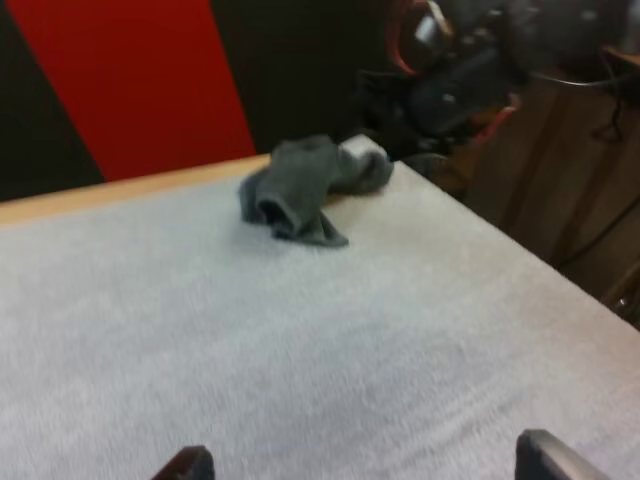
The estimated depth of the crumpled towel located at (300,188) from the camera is 18.7 inches.
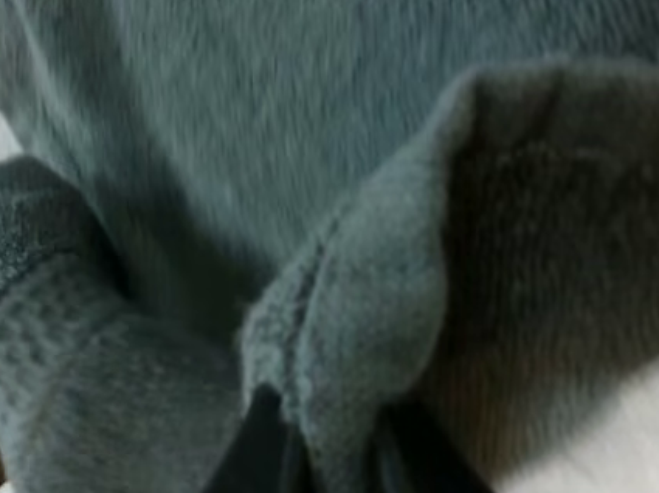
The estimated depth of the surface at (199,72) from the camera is 6.9 inches.
